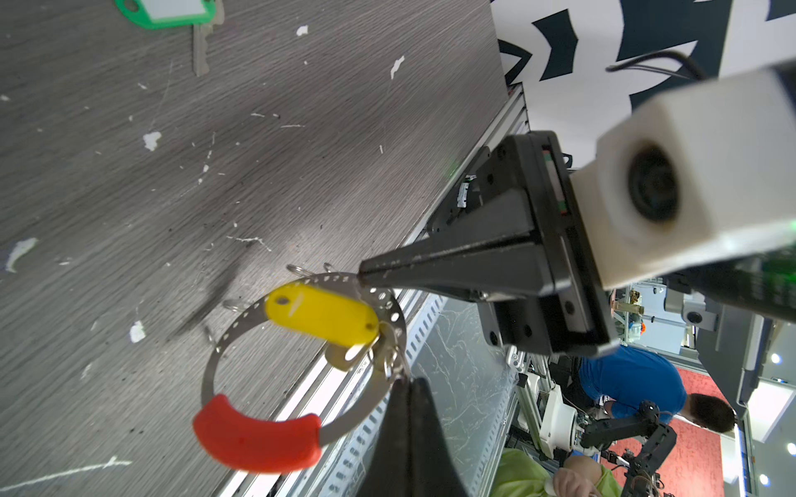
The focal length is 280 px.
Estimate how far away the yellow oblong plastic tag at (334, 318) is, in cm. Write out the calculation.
Real size ≈ 4.8 cm
Endpoints: (268, 297), (378, 332)
Apparent size = √((378 - 268)² + (332 - 297)²) = 115 px
Depth = focal length · real size / apparent size = 280 · 4.8 / 115 = 11.7 cm
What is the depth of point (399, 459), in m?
0.064
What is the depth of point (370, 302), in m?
0.129
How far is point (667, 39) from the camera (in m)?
0.425
